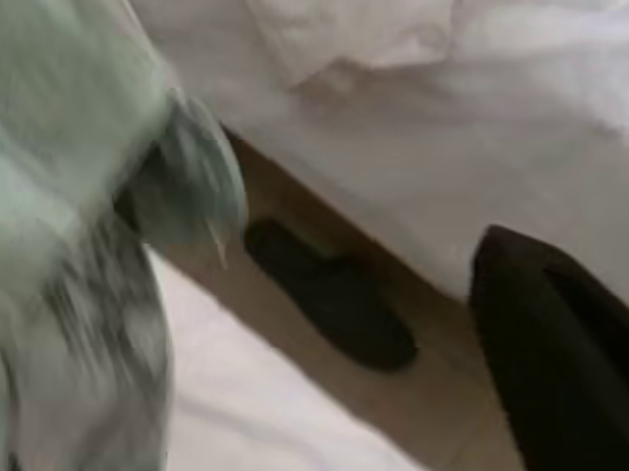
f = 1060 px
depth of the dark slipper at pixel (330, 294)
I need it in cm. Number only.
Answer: 137.7
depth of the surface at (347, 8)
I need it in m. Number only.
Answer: 0.987
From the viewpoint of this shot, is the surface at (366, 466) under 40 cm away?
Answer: No
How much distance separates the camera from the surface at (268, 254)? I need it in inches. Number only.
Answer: 52.1
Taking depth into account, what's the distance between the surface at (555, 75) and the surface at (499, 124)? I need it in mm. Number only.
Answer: 64
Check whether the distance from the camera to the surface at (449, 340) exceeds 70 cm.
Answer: Yes
